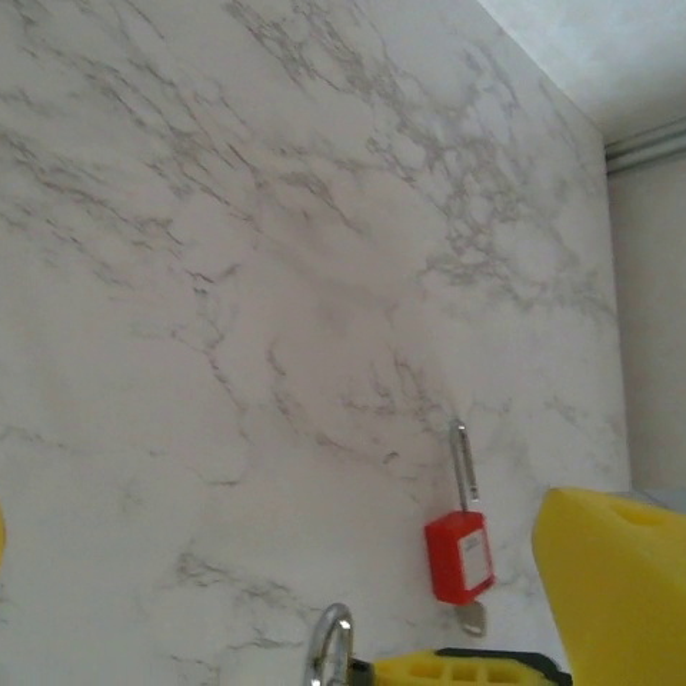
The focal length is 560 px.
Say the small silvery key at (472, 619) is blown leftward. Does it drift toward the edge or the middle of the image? the middle
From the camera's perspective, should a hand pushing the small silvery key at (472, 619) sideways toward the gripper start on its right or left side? right
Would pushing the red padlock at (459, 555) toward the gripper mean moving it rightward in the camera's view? no
